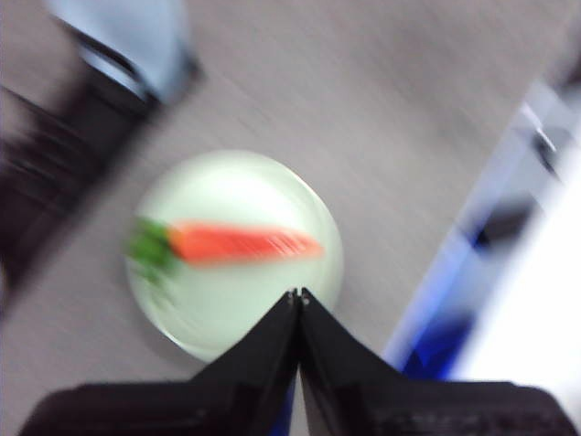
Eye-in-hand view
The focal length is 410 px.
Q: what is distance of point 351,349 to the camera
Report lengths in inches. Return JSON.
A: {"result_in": 3.5}
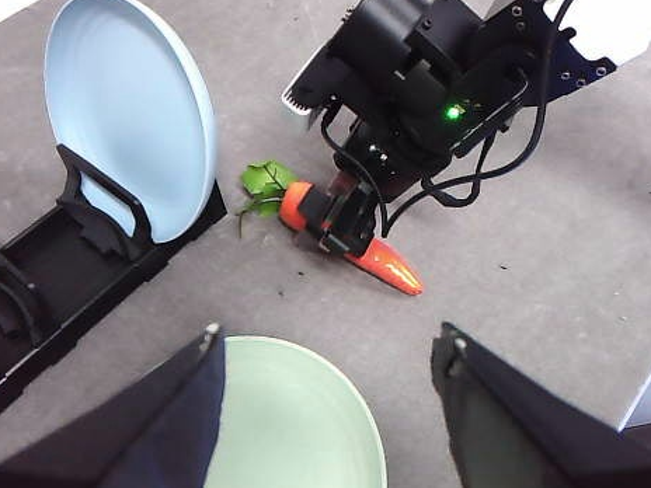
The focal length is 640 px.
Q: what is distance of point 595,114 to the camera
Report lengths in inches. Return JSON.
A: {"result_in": 23.6}
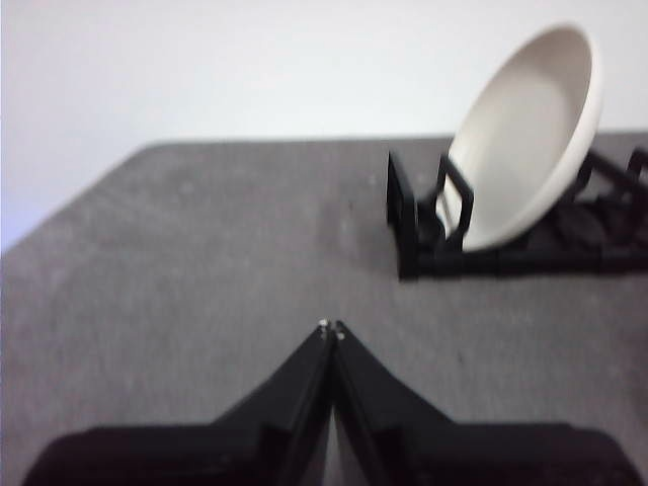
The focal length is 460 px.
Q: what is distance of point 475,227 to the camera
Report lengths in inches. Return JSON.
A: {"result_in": 15.5}
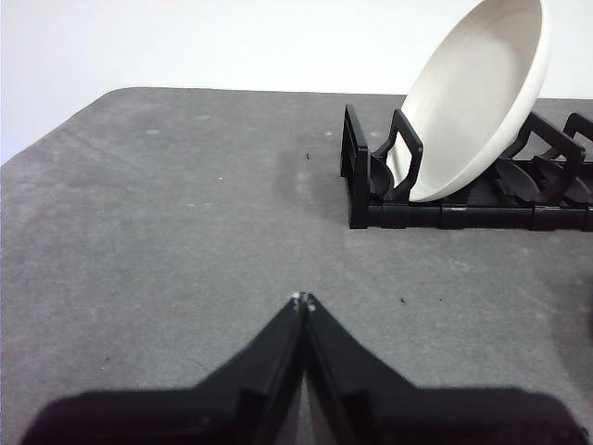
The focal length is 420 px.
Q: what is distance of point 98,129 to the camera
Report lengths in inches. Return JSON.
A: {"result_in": 22.1}
